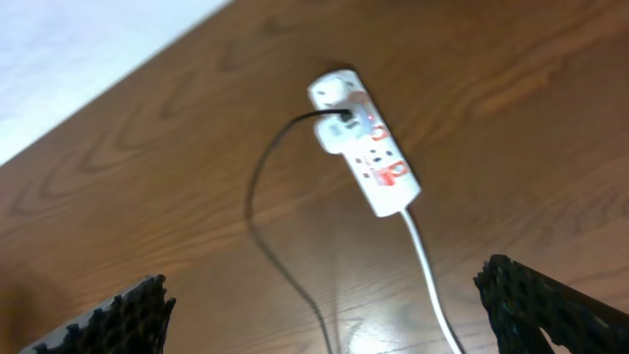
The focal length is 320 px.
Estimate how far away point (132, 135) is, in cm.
56.4
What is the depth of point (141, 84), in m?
0.562
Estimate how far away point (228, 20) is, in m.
0.518
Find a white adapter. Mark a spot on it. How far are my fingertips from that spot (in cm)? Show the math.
Where the fingertips would meet: at (310, 292), depth ≈ 9.5 cm
White adapter: at (355, 137), depth ≈ 39.7 cm
Ahead = object depth − fingertip depth = 39.7 − 9.5 = 30.2 cm
Right of the fingertips ≈ 5.5 cm
Down from the fingertips ≈ -8.2 cm
Straight-line distance = √(ahead² + right² + down²) = √(30.2² + 5.5² + (-8.2)²) = 31.8 cm
